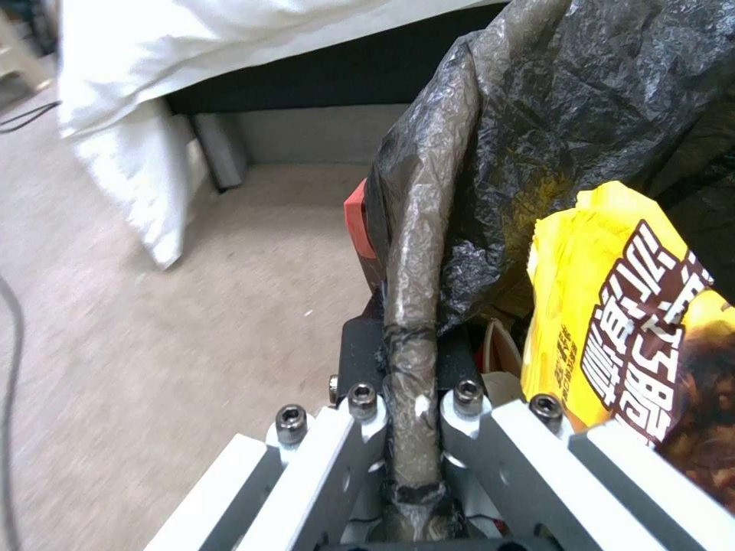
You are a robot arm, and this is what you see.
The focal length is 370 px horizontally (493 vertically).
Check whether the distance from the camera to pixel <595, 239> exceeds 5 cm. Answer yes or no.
Yes.

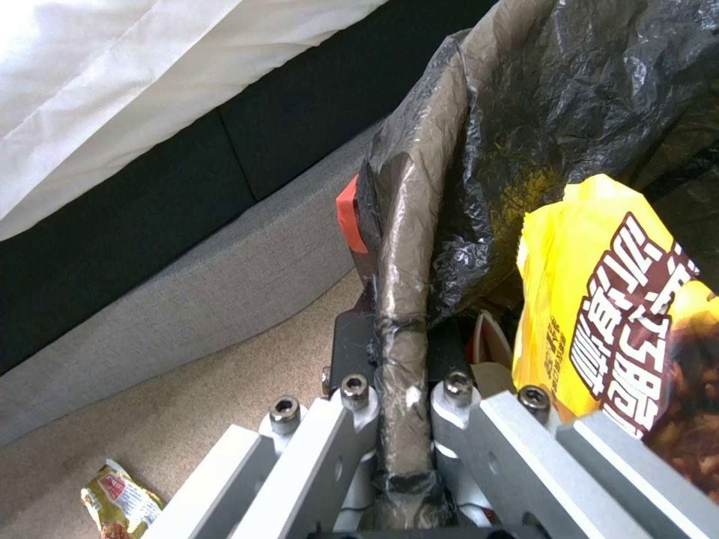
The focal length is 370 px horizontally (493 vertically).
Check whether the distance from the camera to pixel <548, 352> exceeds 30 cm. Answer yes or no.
No.

